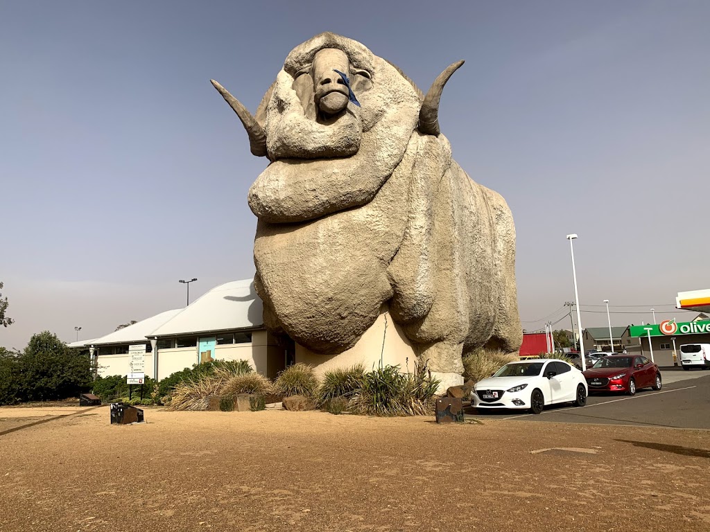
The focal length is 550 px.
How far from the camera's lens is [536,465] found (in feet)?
20.2

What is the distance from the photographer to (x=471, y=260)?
17.4 metres

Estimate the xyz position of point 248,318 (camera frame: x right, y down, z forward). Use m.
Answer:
(-4.15, 2.07, 21.34)

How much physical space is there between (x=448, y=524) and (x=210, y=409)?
38.9 ft

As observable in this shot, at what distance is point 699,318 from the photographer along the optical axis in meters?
46.1

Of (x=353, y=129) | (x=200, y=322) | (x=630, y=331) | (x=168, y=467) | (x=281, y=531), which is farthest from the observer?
(x=630, y=331)

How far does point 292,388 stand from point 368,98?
814cm

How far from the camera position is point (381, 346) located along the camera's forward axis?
15000mm

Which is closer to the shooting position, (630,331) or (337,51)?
(337,51)

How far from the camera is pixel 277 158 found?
1496 centimetres

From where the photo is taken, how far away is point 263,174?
580 inches

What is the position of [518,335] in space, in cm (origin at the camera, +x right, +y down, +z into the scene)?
(644, 274, 2148)

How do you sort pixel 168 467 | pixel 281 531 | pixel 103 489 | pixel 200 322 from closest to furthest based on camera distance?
pixel 281 531 < pixel 103 489 < pixel 168 467 < pixel 200 322

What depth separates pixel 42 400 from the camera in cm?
2170

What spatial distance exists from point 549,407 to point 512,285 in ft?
26.2

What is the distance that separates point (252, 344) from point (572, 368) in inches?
456

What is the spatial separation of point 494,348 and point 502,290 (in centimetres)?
258

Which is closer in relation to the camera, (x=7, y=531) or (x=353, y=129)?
(x=7, y=531)

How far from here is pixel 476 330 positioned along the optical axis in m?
18.3

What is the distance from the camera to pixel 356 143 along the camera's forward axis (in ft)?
46.1

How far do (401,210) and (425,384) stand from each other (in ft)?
15.0

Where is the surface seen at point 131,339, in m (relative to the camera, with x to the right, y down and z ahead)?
(-10.35, 3.42, 25.31)

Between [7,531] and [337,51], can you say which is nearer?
[7,531]
